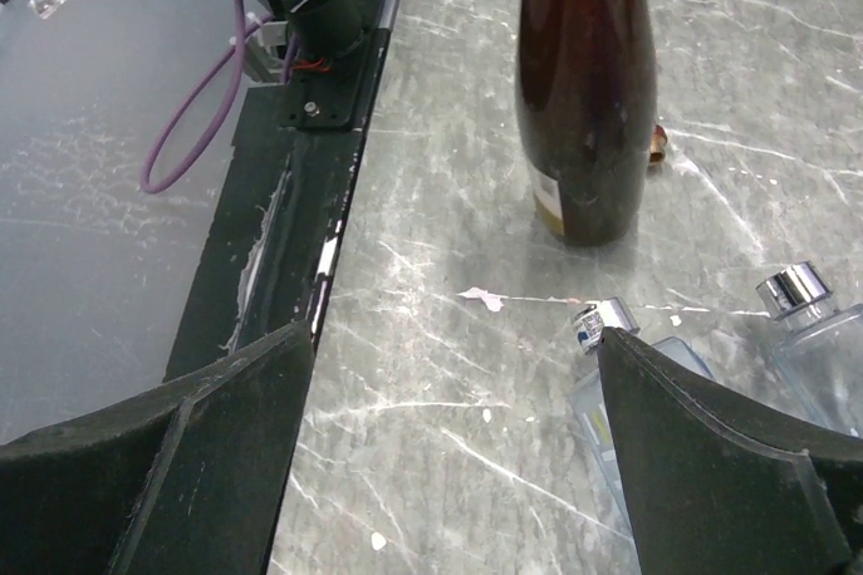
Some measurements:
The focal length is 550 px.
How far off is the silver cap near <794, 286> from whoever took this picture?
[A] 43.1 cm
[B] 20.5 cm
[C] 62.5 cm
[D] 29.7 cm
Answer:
D
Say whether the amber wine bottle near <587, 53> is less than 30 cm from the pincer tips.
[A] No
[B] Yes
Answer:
B
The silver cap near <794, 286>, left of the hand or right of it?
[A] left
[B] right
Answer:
B
